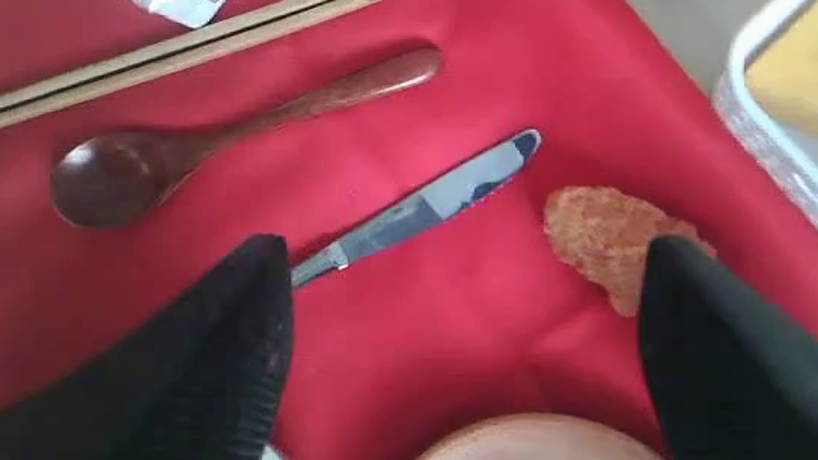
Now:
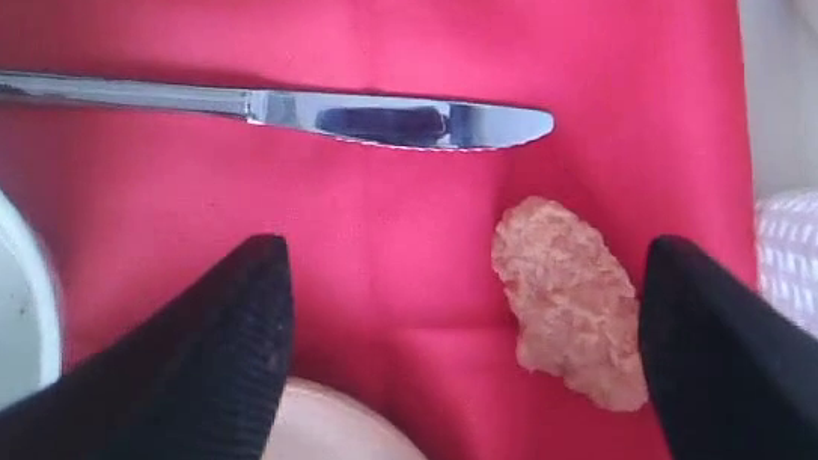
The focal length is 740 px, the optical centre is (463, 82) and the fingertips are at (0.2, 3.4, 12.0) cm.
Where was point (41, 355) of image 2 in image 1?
out of view
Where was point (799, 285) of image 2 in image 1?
[751, 133]
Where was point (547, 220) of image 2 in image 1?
[570, 203]
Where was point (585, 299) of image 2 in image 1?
[631, 239]
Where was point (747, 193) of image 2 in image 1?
[694, 90]
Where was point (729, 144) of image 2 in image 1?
[658, 65]
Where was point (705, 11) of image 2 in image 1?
out of view
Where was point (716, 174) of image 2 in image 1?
[664, 92]
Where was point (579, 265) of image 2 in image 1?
[612, 219]
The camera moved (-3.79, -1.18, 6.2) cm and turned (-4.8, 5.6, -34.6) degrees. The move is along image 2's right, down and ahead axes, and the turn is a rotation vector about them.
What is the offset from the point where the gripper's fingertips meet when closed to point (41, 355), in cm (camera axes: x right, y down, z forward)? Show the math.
In image 1: out of view, so can't triangulate
Estimated depth ≈ 18.8 cm
Right of the camera ≈ -10.6 cm
Down from the camera ≈ 6.8 cm
Offset = (right, down, depth) - fingertips = (-10.6, 6.8, 18.8) - (0.2, 3.4, 12.0) = (-10.8, 3.4, 6.8) cm
Between the fingers? no
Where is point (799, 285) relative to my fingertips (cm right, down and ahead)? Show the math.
In image 1: (751, 133)
Lens distortion: small
Without the rotation = (751, 133) rotated by (4.8, -5.6, 34.6) degrees = (614, 202)
Disparity in x = 614 - 799 = -185 px
Pixels from centre = 614 - 463 = 151 px
Depth = (focal length * move right - pixels from centre * move ahead) / disparity = (740 * (-3.79) - 151 * 6.2) / (-185) = (-2804.6 - 936.2) / (-185) = -3740.8 / (-185) = 20.2 cm
Right of the camera = (x - centre x) * depth / focal length = (799 - 463) * 20.2 / 740 = 9.2 cm
Down from the camera = (y - centre y) * depth / focal length = (285 - 82) * 20.2 / 740 = 5.5 cm
Offset = (right, down, depth) - fingertips = (9.2, 5.5, 20.2) - (0.2, 3.4, 12.0) = (9.0, 2.1, 8.2) cm
Between the fingers? no
